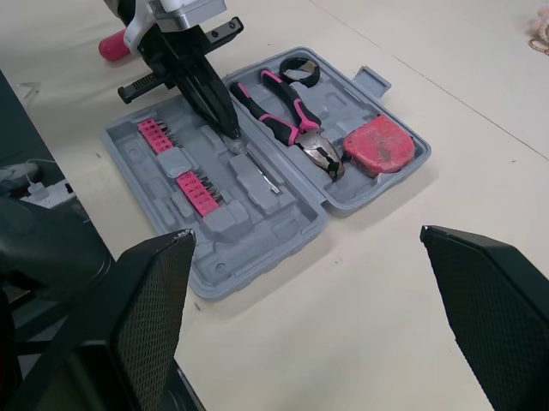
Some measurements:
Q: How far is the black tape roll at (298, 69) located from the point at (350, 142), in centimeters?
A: Best guess: 12.7 centimeters.
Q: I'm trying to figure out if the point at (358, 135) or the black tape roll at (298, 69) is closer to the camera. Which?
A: The nearer one is the point at (358, 135).
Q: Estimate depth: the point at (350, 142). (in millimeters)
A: About 316 millimeters.
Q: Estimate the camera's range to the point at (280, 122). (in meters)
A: Roughly 0.323 meters from the viewpoint.
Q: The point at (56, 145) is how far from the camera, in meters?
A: That's 0.316 meters.
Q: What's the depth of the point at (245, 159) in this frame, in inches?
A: 11.9 inches from the camera.
